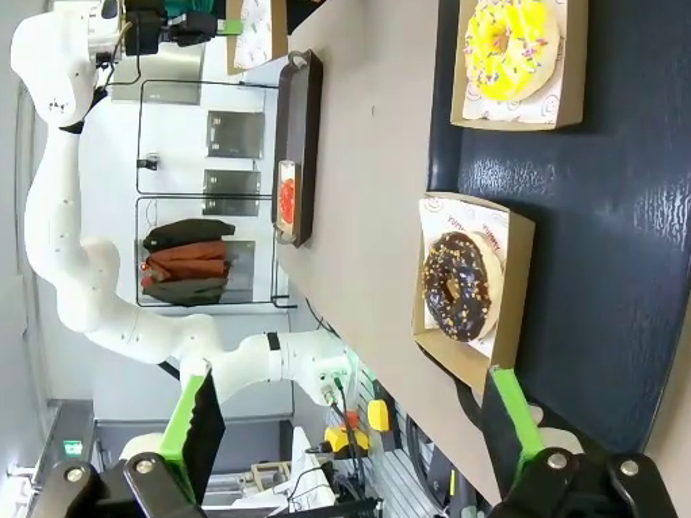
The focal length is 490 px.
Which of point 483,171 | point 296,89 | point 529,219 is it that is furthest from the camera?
point 296,89

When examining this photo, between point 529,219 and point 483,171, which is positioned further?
point 483,171

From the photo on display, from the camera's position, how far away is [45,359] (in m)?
4.00

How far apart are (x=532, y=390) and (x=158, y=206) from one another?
4304mm

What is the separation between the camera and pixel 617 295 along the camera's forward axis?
279 millimetres

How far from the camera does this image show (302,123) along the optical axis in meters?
0.99

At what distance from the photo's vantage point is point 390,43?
0.60m

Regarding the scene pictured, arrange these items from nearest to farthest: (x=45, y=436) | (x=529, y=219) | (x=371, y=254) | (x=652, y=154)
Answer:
(x=652, y=154) → (x=529, y=219) → (x=371, y=254) → (x=45, y=436)

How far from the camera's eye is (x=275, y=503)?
3.912 feet

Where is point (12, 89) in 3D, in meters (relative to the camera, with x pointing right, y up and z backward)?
(-2.685, 1.348, -3.153)

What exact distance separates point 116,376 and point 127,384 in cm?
13.2

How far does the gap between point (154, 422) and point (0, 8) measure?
3947mm

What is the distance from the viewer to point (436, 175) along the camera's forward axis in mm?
455

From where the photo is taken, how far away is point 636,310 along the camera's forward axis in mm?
264

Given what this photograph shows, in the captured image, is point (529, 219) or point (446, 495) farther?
point (446, 495)

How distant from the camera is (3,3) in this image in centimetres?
262.4

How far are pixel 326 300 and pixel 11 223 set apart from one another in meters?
3.71

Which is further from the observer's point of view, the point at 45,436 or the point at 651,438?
the point at 45,436

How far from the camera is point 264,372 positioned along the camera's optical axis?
3.551 ft

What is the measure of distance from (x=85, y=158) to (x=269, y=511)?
382.3 cm

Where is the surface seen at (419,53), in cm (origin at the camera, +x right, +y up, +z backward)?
(8.5, 23.3, -52.0)

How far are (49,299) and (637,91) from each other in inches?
186.41

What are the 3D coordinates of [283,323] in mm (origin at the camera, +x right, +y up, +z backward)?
(-608, -638, -4759)
